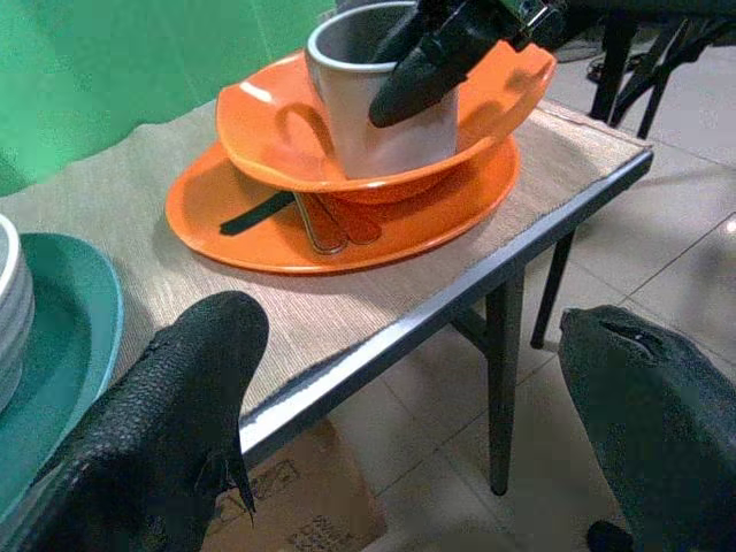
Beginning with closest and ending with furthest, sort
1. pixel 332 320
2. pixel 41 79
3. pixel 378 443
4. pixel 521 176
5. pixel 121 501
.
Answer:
pixel 121 501, pixel 332 320, pixel 521 176, pixel 41 79, pixel 378 443

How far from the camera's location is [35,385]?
22.9 centimetres

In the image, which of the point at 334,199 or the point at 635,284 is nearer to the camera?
the point at 334,199

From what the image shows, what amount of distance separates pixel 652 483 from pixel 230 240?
9.77 inches

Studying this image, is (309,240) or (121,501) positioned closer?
(121,501)

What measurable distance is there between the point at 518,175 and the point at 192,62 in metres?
0.302

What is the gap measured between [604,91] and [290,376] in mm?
547

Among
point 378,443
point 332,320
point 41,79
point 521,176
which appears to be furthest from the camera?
point 378,443

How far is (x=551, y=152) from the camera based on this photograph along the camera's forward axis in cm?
29.3

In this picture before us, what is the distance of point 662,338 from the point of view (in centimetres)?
7.5

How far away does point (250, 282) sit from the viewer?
0.873 feet

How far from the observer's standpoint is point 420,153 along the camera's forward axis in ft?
0.812

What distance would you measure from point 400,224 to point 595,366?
17.9cm

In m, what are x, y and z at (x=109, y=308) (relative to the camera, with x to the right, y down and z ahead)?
(-0.131, 0.015, 0.237)

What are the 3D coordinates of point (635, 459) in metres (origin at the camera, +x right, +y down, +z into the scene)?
(0.041, 0.028, 0.073)

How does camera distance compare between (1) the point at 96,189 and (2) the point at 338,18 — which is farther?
(1) the point at 96,189

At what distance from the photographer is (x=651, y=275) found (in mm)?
941

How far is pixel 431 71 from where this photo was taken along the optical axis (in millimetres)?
199

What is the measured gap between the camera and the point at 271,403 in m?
0.219

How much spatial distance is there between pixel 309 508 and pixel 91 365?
16.77 inches

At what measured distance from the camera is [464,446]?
2.649 feet

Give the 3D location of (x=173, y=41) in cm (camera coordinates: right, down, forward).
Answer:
(-16.5, -19.8, 39.0)

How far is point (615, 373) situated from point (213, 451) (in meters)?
0.067
